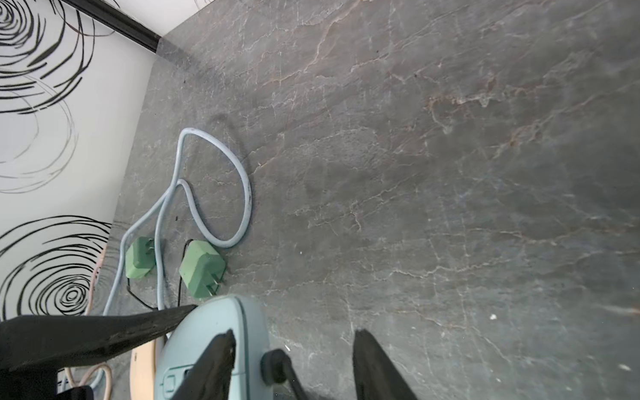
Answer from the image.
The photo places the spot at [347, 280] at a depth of 0.221 metres.
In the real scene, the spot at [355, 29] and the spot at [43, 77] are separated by 0.605 metres, point to point.
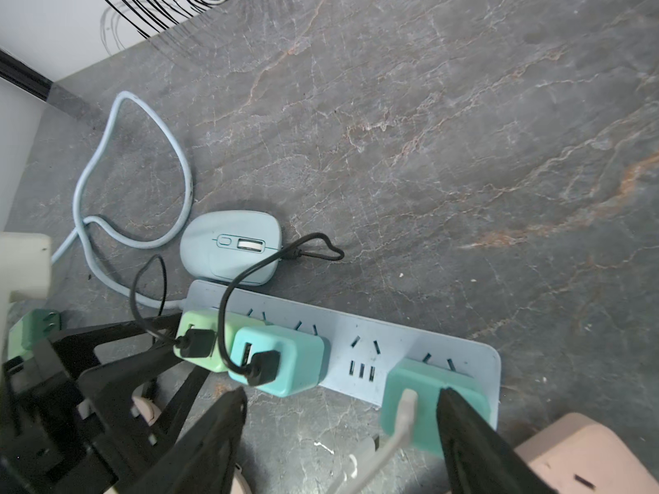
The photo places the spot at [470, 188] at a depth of 0.192 metres.
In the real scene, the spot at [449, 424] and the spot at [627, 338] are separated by 0.135 metres, point to point.
